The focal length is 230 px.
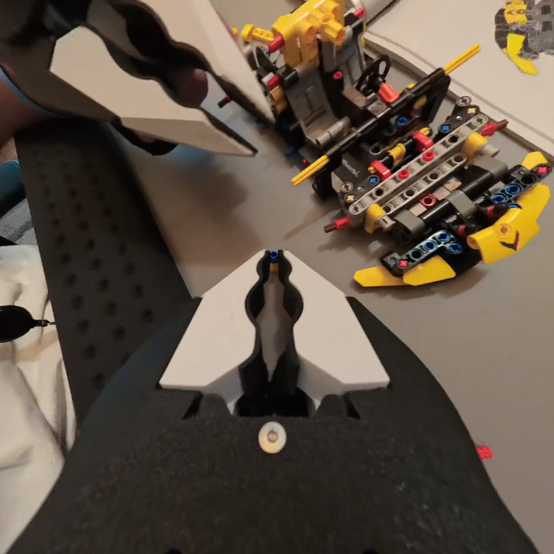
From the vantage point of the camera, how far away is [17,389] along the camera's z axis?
206 millimetres

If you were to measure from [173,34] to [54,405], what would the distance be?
0.299 meters

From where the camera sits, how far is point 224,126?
0.108 metres

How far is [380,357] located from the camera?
0.071 metres

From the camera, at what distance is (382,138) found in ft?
0.449

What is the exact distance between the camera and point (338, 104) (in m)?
0.154

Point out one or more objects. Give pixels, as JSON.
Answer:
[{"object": "small blue pin", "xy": [272, 254]}]

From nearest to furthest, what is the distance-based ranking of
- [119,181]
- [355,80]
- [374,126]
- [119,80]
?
[119,80]
[374,126]
[355,80]
[119,181]

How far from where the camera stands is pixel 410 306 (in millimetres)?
140

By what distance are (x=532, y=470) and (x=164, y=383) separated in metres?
0.169

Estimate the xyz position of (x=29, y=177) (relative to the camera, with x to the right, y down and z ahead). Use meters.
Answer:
(-0.251, -0.101, 0.236)

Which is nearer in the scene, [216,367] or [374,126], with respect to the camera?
[216,367]

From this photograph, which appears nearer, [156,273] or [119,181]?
[156,273]

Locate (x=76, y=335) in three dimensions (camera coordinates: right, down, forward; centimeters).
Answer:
(-14.8, 4.3, 17.1)

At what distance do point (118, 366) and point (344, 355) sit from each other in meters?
0.158

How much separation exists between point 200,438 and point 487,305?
0.513 feet

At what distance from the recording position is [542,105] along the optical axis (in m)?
0.142

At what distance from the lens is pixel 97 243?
19.3 centimetres
